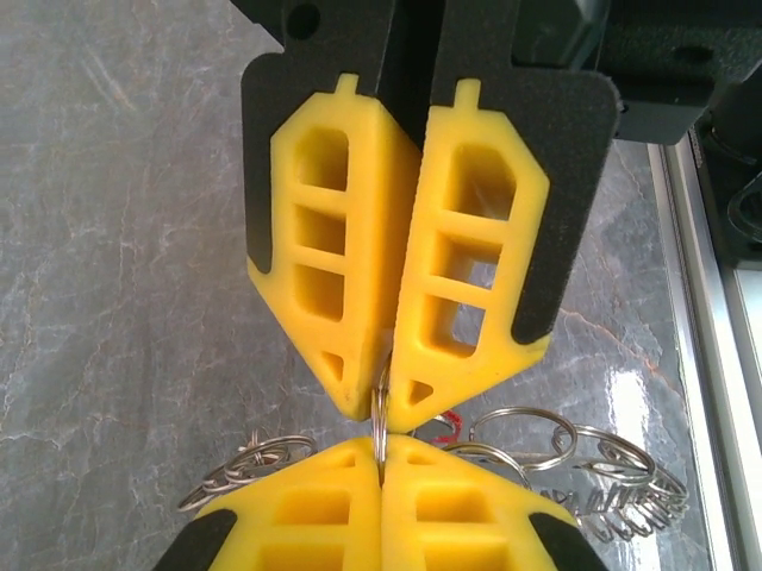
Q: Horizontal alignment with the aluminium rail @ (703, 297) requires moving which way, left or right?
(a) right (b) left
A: a
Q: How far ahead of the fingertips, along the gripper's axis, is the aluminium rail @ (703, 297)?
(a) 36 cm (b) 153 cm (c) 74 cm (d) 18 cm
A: d
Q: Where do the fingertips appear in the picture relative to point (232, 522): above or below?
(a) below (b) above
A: b
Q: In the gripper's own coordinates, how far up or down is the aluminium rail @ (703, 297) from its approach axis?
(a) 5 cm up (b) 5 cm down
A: b
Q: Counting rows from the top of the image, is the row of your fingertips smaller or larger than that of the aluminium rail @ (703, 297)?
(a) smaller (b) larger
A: b
